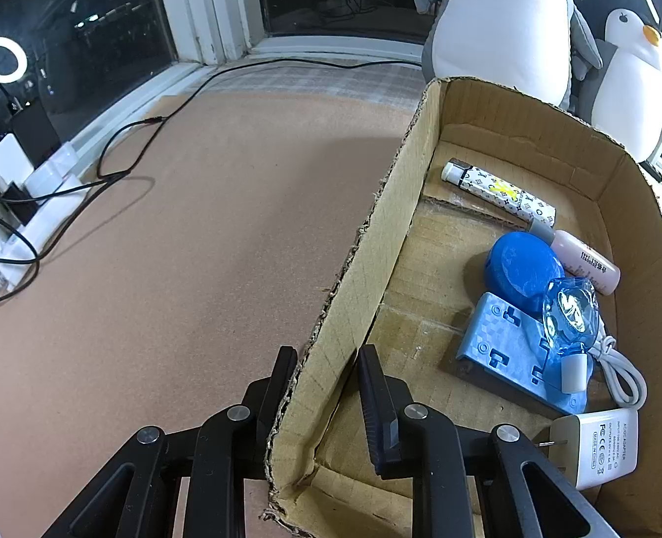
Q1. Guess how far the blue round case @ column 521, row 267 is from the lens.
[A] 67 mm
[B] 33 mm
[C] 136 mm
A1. [C]

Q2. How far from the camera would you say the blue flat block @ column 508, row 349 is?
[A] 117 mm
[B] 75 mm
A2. [A]

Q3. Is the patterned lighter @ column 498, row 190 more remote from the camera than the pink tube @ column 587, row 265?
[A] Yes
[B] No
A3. [A]

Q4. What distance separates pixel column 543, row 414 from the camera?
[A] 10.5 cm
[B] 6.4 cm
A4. [A]

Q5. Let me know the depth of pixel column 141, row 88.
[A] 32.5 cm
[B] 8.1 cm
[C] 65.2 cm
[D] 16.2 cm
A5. [A]

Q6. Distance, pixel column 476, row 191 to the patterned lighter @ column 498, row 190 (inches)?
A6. 0.6 in

